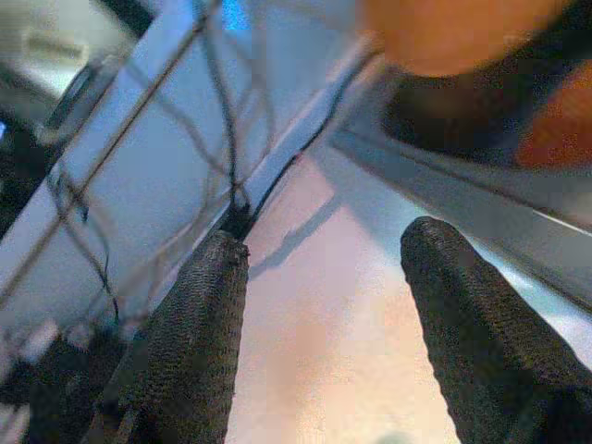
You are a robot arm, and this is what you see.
| nearer of pixel (313,249) and pixel (326,411) | pixel (326,411) |
| pixel (205,275) depth value | 3.1 inches |
| more remote of pixel (13,332) and pixel (441,341) | pixel (13,332) |
| closest between pixel (381,411) and pixel (376,141) | pixel (381,411) |
| 3D distance between pixel (205,275) and pixel (326,411) | 5.1 inches |
